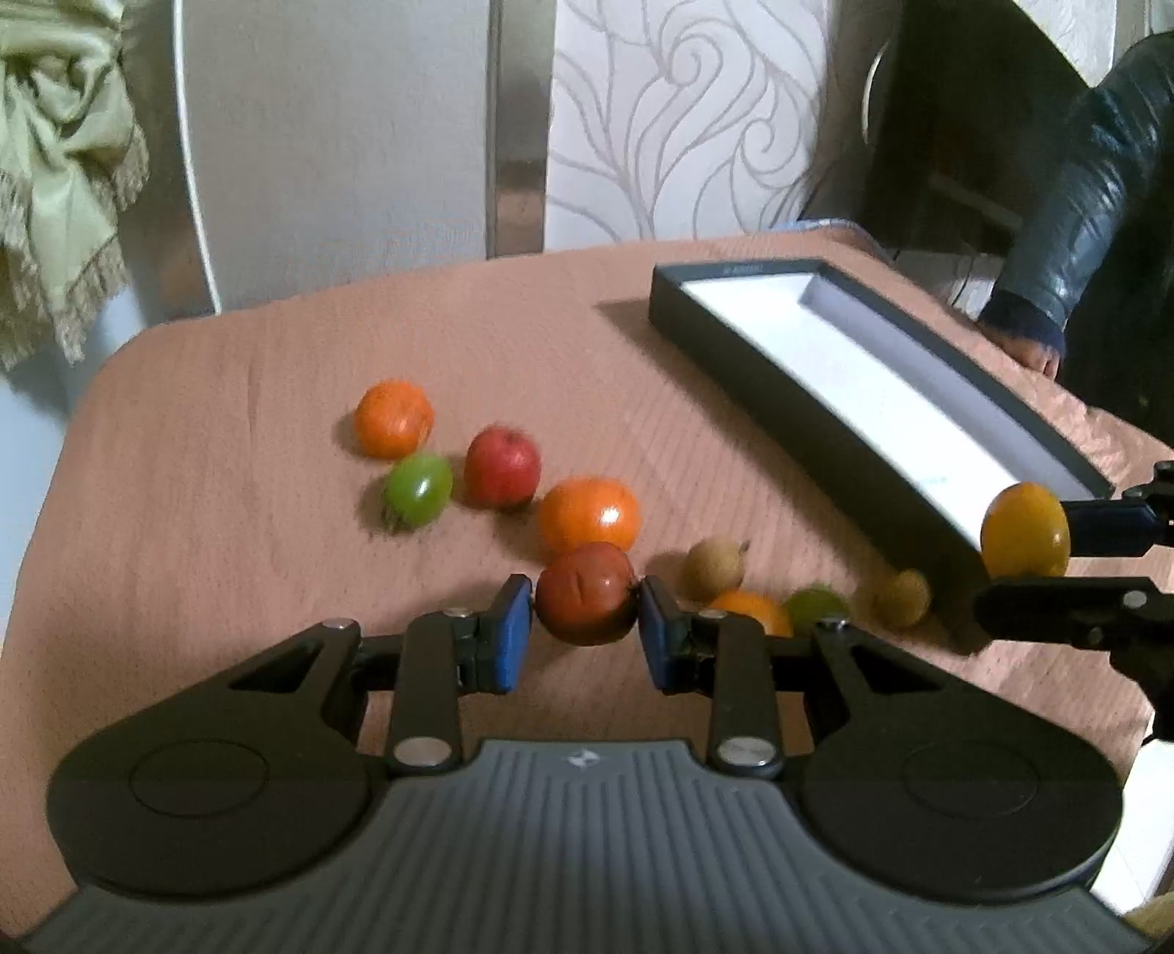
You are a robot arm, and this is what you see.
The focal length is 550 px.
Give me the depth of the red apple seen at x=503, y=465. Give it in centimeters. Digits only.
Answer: 22.1
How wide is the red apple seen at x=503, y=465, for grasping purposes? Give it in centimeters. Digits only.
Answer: 3.2
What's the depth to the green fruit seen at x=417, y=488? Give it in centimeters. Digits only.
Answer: 21.2
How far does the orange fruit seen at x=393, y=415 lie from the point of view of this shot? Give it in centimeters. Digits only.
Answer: 24.1
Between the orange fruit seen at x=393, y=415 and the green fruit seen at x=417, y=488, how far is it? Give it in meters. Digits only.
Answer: 0.048
